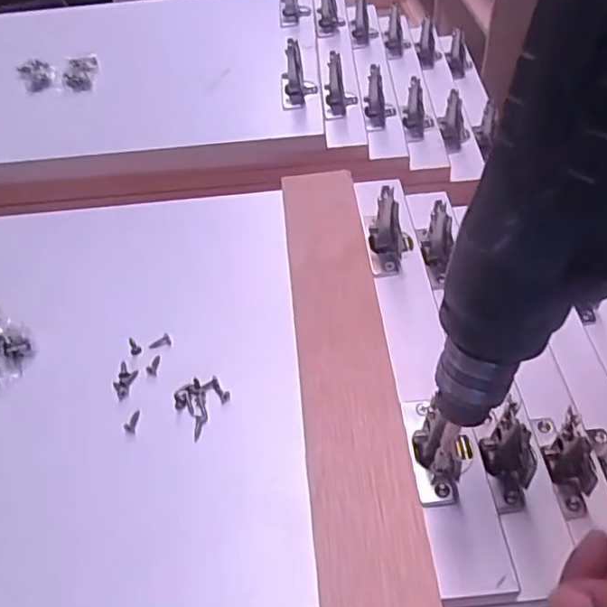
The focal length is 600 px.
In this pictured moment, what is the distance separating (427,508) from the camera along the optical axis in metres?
0.328

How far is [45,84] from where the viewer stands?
66.1cm

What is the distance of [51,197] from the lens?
0.627m

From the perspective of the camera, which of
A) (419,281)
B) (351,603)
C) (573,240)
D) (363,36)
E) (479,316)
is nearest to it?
(573,240)

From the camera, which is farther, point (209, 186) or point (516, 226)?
point (209, 186)

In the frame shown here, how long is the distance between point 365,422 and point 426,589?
9.6 centimetres

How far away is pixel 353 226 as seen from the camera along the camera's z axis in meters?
0.471

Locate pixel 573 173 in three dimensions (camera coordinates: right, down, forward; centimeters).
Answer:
(8.7, -4.2, 19.1)

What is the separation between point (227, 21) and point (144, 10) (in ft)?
0.352

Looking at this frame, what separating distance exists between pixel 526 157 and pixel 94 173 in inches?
19.48

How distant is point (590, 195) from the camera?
19.1 cm

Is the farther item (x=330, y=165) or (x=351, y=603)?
(x=330, y=165)

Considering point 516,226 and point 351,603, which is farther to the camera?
point 351,603

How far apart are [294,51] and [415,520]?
44.6cm

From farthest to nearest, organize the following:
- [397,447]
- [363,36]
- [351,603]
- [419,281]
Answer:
[363,36], [419,281], [397,447], [351,603]

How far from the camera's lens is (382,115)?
63.9cm

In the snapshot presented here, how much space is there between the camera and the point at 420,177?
0.607 meters

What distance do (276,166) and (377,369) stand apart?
0.946ft

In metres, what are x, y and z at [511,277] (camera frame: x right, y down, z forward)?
(0.074, -0.009, 0.210)

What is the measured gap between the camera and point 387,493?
32.9cm

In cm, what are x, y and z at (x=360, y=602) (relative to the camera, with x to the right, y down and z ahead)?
(2.8, 14.6, 29.2)

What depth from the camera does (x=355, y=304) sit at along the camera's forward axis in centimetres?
41.6

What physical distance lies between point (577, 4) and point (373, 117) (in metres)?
0.482
